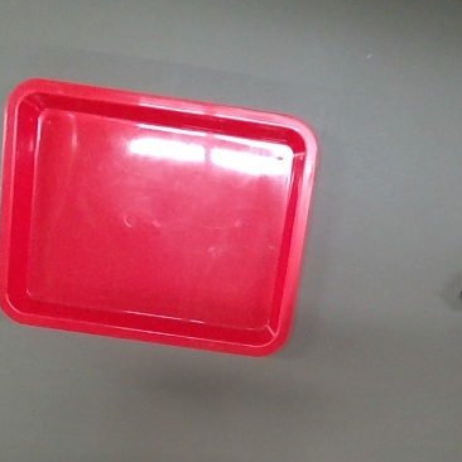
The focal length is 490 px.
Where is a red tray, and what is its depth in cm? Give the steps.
Position in the image: (157, 210)
Edge pixels: (2, 197), (303, 240)
Size in pixels = sqrt((303 - 2)**2 + (240 - 197)**2) = 304 px
Actual size ~ 32.9 cm
Depth = focal length * actual size / size in pixels = 490 * 32.9 / 304 = 53.0 cm
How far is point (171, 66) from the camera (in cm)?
53.1
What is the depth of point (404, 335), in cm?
58.3
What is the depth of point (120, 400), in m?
0.595
